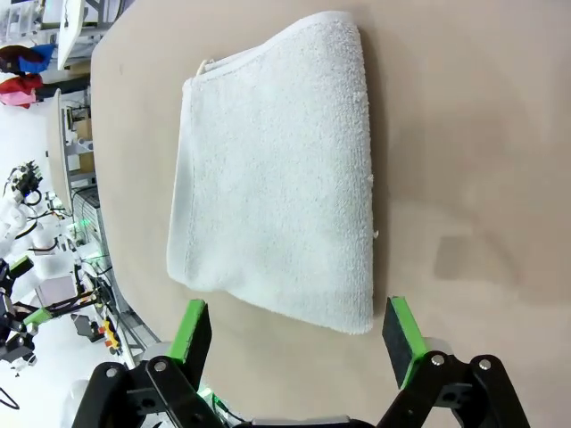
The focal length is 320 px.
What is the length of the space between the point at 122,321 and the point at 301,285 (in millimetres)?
1857

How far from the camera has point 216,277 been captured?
0.955 ft

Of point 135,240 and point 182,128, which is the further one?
point 135,240

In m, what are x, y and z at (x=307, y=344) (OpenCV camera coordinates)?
(0.017, 0.104, 0.254)

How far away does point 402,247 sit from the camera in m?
0.17

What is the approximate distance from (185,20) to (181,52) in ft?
0.11

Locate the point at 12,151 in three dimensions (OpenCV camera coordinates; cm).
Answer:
(-390.4, -95.6, 335.9)

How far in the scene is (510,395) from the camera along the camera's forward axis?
0.223 ft

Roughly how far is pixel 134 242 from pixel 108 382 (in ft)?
1.64

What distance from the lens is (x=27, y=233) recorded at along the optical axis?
142.6 cm

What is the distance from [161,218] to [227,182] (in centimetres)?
19.6

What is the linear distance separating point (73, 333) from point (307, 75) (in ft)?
15.61

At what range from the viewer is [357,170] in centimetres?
17.1

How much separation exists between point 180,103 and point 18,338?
364mm

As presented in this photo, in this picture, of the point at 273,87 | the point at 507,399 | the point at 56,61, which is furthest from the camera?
the point at 56,61

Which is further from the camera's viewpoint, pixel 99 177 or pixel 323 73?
pixel 99 177

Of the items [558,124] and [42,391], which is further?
[42,391]

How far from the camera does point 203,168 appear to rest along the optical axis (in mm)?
276

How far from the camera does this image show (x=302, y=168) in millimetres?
194

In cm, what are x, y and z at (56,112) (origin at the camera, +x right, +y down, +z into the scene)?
(-110.2, -50.6, 122.4)

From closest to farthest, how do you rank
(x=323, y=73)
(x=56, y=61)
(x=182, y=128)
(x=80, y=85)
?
(x=323, y=73)
(x=182, y=128)
(x=56, y=61)
(x=80, y=85)

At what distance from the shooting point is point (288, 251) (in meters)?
0.22

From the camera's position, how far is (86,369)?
3027 millimetres
